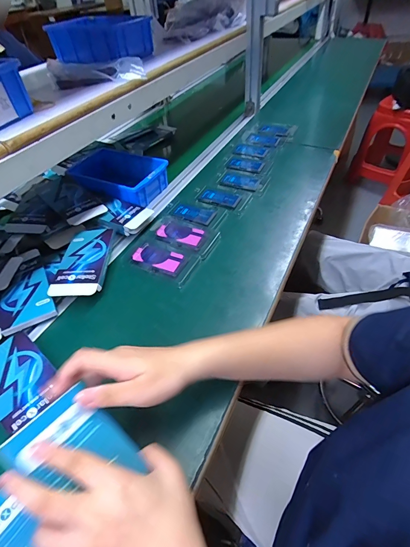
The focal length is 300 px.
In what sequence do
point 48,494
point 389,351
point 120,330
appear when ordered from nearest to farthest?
point 48,494 < point 389,351 < point 120,330

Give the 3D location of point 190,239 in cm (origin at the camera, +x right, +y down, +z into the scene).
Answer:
(-2.7, -6.4, 56.0)

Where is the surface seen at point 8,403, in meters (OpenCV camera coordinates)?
(-0.239, 0.157, 0.365)

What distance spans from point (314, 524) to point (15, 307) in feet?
1.510

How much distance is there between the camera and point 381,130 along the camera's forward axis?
64.97 inches

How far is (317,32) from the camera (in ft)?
5.828

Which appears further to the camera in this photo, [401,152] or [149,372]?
[401,152]

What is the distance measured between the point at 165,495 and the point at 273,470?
0.319 meters

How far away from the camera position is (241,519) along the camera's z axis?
1.611 feet

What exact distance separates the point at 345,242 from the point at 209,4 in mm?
718

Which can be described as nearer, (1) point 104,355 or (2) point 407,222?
(1) point 104,355

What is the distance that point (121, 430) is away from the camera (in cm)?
28.8

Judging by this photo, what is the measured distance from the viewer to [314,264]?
0.851m

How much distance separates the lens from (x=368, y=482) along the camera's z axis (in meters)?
0.229

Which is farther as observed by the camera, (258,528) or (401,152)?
(401,152)

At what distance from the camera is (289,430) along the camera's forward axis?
520 mm

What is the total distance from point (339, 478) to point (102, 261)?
42.3 centimetres

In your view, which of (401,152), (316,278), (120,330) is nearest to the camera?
(120,330)

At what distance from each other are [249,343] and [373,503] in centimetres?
16.6

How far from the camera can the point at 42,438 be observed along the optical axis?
0.259 m

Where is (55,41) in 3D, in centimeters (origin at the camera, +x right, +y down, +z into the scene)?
(-31.6, -48.8, 63.5)

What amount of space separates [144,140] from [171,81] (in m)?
0.406

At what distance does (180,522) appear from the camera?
23.5 cm
